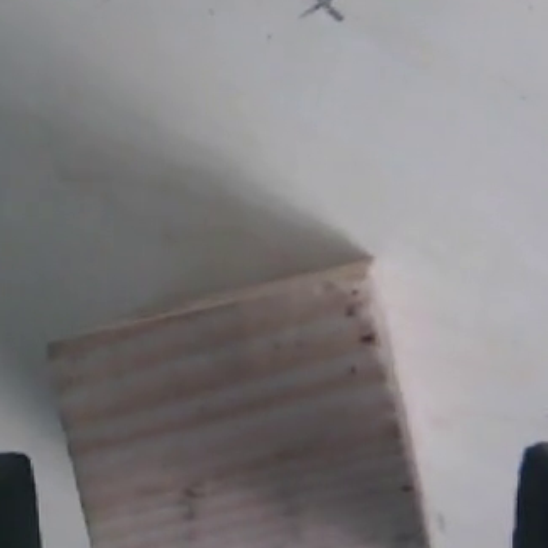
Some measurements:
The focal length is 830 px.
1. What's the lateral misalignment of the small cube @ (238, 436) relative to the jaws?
Left: 6 mm
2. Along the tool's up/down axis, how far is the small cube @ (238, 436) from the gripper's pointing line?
Up: 8 mm
